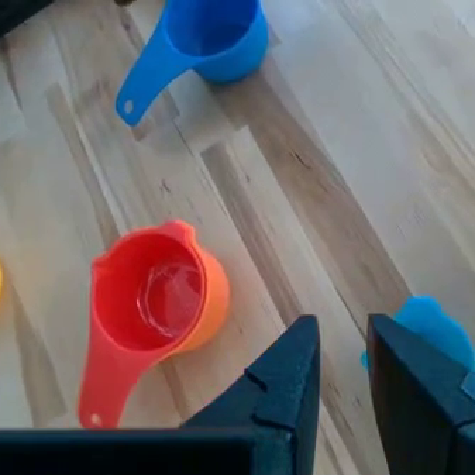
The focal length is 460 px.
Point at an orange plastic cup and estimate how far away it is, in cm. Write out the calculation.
Position in the image: (158, 276)
Edges: (91, 277), (167, 357)
Size in pixels = √((167 − 91)² + (357 − 277)²) = 110 px
True size ≈ 7.4 cm
Depth = focal length × true size / size in pixels = 460 × 7.4 / 110 = 30.9 cm
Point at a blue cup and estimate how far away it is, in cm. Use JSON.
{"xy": [212, 34], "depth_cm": 36.7}
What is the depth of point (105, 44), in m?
0.41
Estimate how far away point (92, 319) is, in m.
0.29
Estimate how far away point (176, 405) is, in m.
0.33
